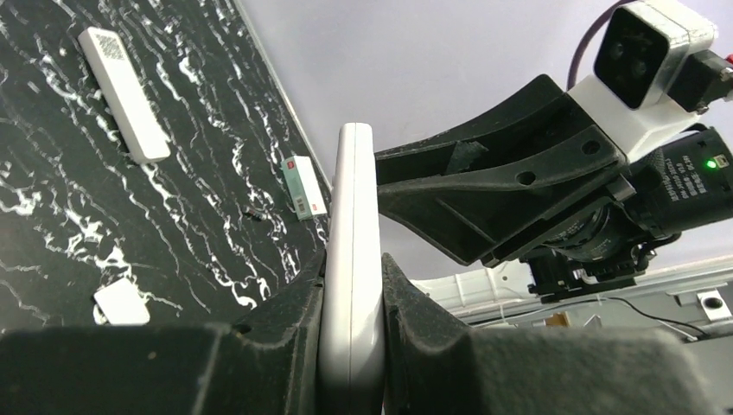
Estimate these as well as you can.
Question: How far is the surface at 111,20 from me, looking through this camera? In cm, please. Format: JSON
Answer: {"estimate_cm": 44.2}

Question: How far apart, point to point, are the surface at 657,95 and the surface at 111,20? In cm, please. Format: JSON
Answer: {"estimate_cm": 54.3}

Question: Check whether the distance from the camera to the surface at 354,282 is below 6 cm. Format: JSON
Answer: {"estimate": false}

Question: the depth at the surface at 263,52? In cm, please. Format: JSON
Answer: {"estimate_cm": 75.2}

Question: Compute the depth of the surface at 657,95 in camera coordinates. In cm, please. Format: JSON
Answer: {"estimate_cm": 18.4}

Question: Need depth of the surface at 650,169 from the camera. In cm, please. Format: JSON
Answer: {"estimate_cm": 22.8}

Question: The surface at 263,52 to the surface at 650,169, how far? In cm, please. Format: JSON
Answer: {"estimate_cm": 70.8}

